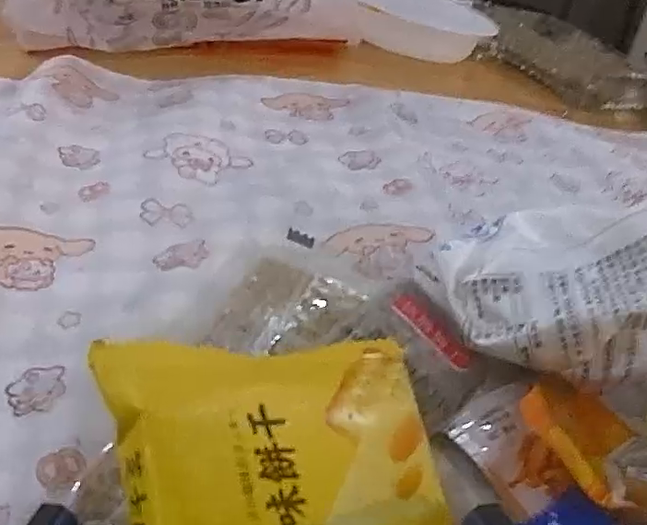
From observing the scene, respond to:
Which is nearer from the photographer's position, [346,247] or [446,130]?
[346,247]

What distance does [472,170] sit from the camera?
0.965ft

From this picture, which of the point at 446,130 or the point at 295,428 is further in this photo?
the point at 446,130

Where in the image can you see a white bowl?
(427, 18)

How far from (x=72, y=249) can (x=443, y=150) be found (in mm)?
202

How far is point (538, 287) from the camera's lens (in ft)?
0.566

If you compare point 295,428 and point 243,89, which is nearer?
point 295,428

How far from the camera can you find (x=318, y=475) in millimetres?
107

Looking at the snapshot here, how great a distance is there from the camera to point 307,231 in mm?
222

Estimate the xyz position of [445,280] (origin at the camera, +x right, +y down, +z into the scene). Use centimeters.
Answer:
(4.0, 0.5, 18.3)

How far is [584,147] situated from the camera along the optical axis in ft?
1.197

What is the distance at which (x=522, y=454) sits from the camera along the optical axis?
15.5 centimetres

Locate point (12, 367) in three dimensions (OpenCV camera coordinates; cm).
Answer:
(-9.1, 2.8, 14.6)

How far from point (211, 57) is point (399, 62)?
5.71 inches

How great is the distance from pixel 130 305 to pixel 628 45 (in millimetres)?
2415

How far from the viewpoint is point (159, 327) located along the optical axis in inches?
6.68

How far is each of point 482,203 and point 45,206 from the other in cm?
19.8

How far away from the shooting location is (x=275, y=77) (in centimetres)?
33.8
